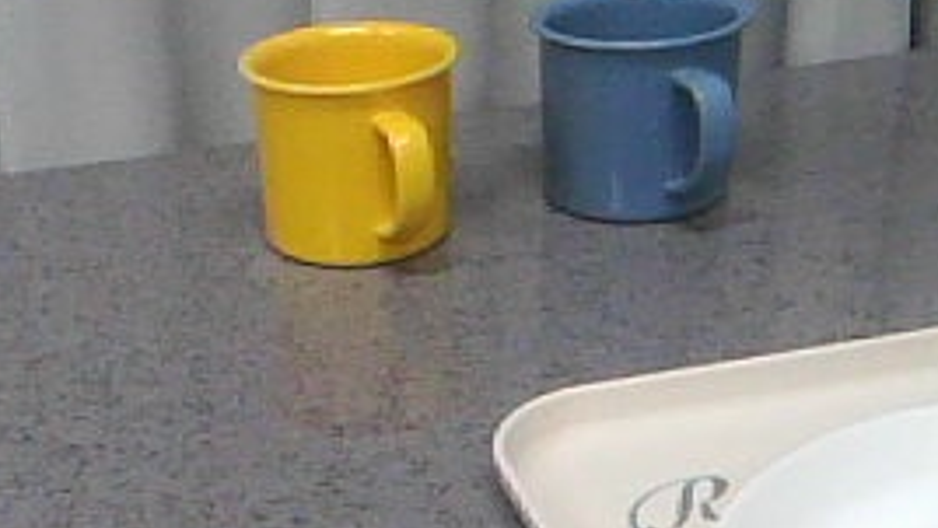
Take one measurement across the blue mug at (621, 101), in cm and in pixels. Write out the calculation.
True span ≈ 7.0 cm
Opposite edges: (544, 101), (733, 101)
Apparent span = 733 - 544 = 189 px
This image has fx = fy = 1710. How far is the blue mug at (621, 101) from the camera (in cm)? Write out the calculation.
Depth = focal length · true span / apparent span = 1710 · 7.0 / 189 = 63.3 cm
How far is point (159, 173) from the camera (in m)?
0.715
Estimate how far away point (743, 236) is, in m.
0.601
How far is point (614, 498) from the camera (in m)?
0.451
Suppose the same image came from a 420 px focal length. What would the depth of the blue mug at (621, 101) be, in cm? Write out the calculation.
Depth = focal length · true span / apparent span = 420 · 7.0 / 189 = 15.6 cm
